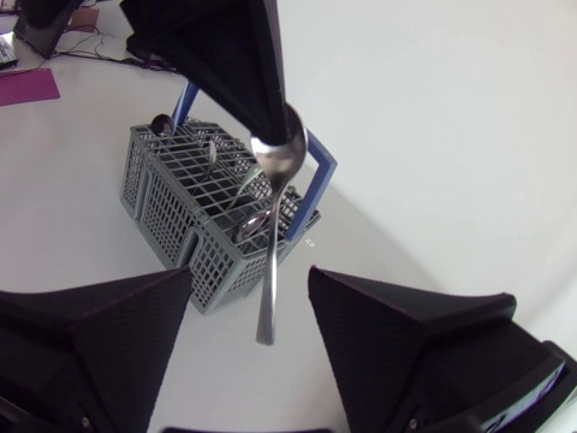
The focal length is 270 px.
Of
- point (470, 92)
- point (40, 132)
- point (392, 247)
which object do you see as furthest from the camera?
point (392, 247)

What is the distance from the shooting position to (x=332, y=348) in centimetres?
8.8

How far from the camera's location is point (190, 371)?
23.3cm

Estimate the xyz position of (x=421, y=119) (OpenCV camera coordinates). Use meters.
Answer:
(0.329, -0.227, 0.580)

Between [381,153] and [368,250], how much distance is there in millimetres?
252

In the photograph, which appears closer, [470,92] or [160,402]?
[160,402]

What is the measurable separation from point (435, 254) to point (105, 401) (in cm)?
74.0

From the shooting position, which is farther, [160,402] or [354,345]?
[160,402]

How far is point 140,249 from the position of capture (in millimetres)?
304

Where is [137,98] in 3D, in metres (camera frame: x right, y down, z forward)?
(-0.387, -0.310, 0.586)

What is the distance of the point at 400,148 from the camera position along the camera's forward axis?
0.629 metres

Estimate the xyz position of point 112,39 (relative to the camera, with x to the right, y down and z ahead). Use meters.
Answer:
(-0.840, -0.877, 0.925)

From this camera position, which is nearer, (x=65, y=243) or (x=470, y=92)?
(x=65, y=243)

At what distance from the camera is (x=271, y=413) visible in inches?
9.39

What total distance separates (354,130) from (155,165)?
554 millimetres

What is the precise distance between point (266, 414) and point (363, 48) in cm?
76.5

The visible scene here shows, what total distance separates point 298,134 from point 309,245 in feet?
1.252

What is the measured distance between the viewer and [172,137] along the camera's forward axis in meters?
0.298

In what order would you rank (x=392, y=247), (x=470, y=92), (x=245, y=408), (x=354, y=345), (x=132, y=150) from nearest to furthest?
(x=354, y=345)
(x=245, y=408)
(x=132, y=150)
(x=470, y=92)
(x=392, y=247)

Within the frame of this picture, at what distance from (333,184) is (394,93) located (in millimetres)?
302

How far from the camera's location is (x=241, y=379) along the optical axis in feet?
0.832

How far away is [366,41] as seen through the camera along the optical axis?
58.4 centimetres

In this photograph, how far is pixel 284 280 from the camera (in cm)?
39.7
